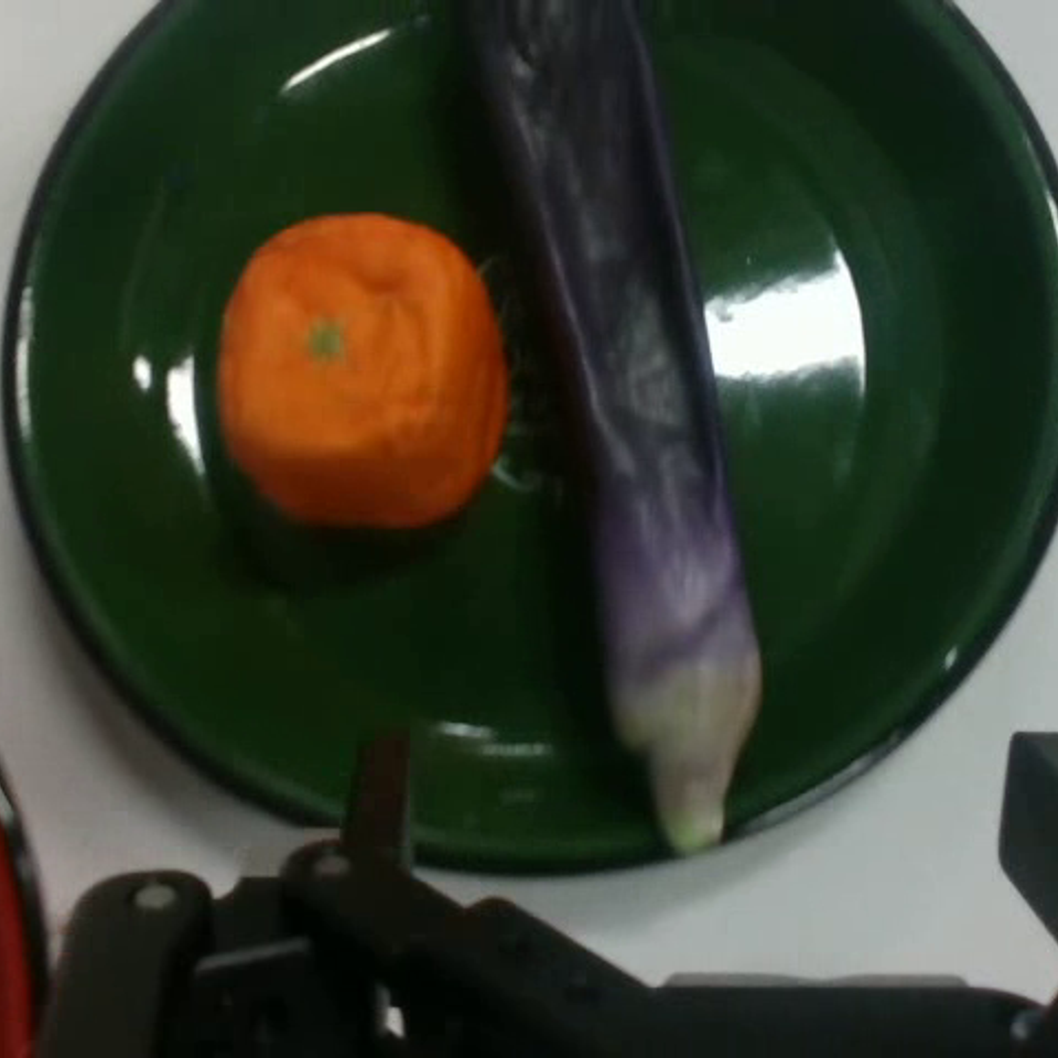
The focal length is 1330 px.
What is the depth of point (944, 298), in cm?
29.9
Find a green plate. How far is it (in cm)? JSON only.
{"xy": [889, 258], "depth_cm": 30.3}
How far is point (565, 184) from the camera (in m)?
0.285
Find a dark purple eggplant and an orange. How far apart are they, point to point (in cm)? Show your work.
Dark purple eggplant: at (565, 78), depth ~ 28.8 cm
Orange: at (360, 384), depth ~ 26.6 cm
Difference in the image plane ~ 8.0 cm
Depth difference = 28.8 - 26.6 = 2.2 cm
Distance = sqrt(difference in the image plane**2 + depth difference**2) = sqrt(8.0**2 + 2.2**2) = 8.3 cm
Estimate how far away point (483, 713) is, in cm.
29.1
